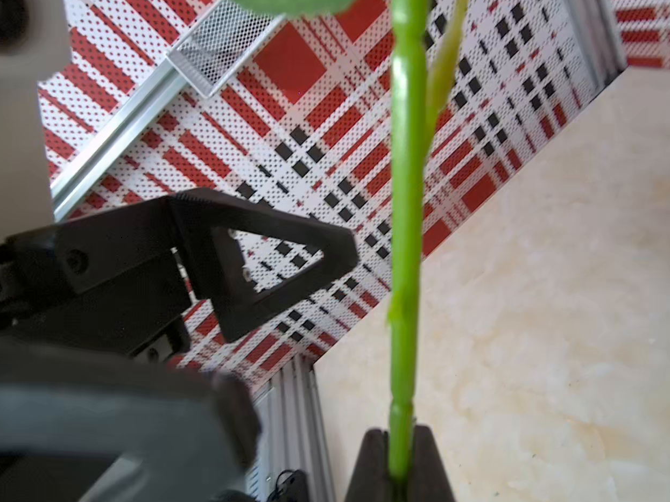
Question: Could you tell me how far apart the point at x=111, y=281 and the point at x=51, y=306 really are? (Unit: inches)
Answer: 0.7

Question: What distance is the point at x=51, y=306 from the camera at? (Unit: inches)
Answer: 4.8

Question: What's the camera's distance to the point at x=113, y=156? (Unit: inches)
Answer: 19.5

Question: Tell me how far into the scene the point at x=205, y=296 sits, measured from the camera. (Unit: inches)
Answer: 6.9

